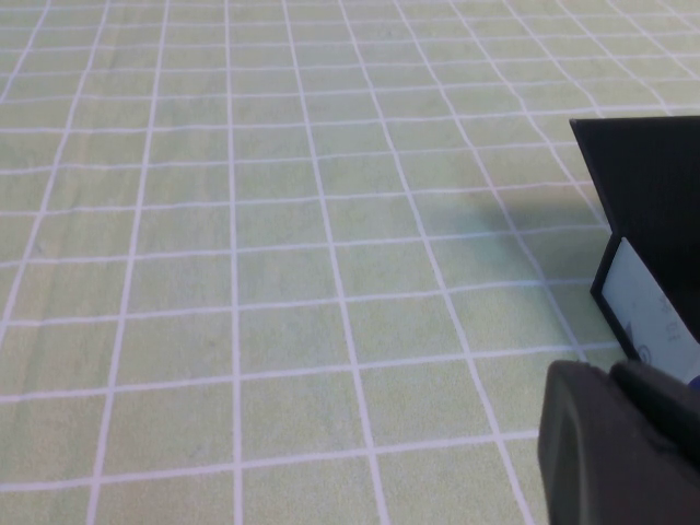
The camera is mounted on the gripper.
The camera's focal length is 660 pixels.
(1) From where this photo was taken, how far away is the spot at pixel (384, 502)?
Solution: Approximately 22.3 cm.
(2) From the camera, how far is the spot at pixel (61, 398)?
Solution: Approximately 25.3 cm.
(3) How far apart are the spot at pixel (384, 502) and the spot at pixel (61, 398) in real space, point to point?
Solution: Approximately 12.8 cm.
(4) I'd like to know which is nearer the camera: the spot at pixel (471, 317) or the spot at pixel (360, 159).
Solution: The spot at pixel (471, 317).
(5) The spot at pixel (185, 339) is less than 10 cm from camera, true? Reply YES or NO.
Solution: NO.
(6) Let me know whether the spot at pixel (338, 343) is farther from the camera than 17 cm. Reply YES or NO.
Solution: YES.
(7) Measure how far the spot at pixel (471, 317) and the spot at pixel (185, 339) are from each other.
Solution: Approximately 12.2 cm.
